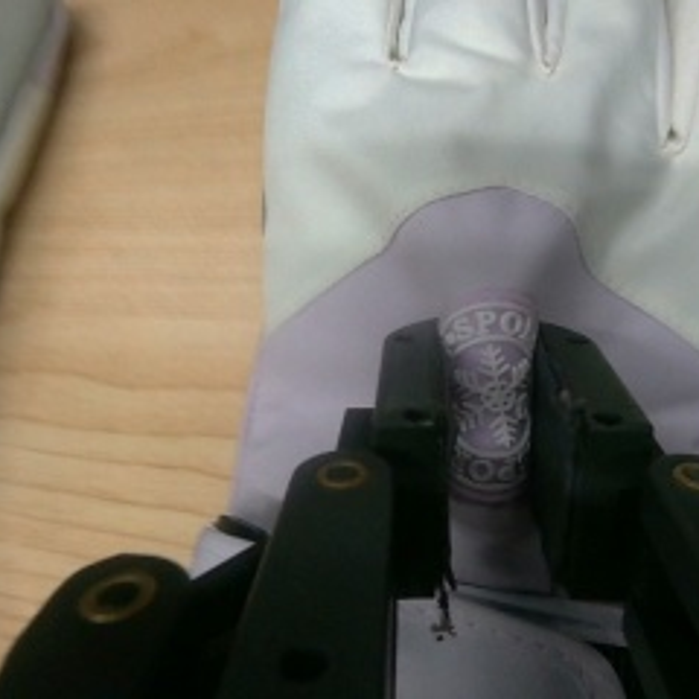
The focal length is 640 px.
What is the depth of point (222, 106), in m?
0.187
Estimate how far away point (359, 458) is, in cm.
7.2
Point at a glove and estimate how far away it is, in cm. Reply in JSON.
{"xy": [528, 144], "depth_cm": 9.5}
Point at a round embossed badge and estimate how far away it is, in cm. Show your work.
Location: (487, 330)
Opposite edges: (487, 292), (487, 502)
Size in the image = 502 - 292 = 210 px
Real size ~ 3.2 cm
Depth = focal length * real size / size in the image = 640 * 3.2 / 210 = 9.8 cm
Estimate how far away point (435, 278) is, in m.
0.102
